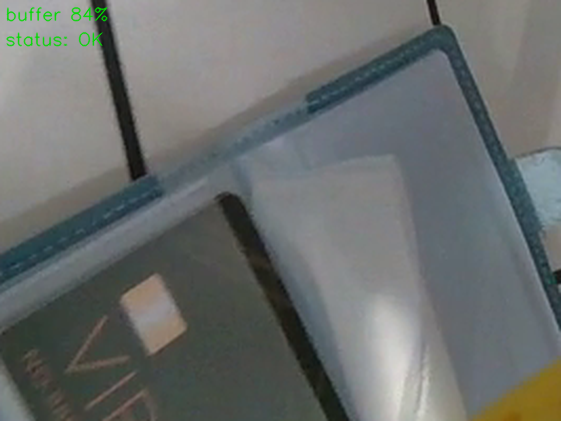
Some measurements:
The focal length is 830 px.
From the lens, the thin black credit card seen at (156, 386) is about 0.137 meters away.
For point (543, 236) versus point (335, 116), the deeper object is point (543, 236).
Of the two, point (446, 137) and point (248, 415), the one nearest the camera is point (248, 415).
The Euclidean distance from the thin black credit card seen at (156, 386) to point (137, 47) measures 0.063 meters.
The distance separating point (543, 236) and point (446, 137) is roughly 0.048 meters.
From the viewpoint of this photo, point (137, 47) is 0.156 meters away.
